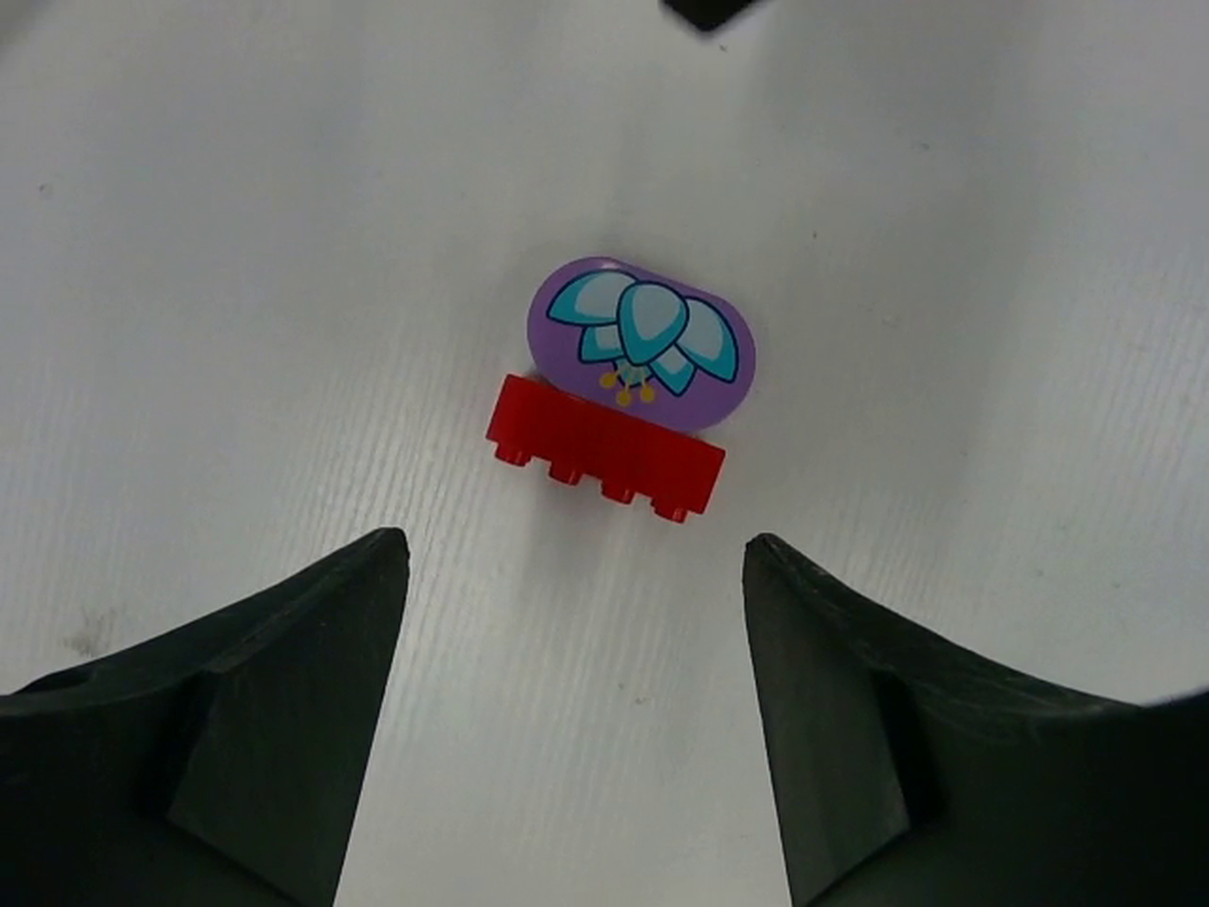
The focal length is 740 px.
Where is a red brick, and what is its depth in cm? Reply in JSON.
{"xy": [605, 448], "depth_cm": 20.1}
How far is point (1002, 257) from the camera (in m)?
0.227
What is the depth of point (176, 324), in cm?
22.7
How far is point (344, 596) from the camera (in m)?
0.113
